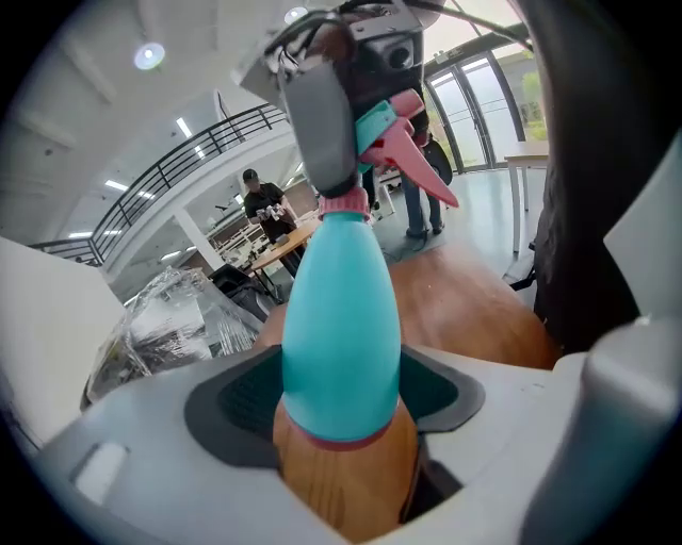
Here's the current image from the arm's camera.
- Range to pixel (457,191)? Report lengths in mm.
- 2426mm
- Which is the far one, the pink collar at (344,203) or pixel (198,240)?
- pixel (198,240)
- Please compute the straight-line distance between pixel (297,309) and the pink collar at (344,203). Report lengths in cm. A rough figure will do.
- 6cm
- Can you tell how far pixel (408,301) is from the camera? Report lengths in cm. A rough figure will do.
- 28cm
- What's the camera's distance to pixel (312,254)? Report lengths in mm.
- 77mm
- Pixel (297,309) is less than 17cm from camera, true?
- yes
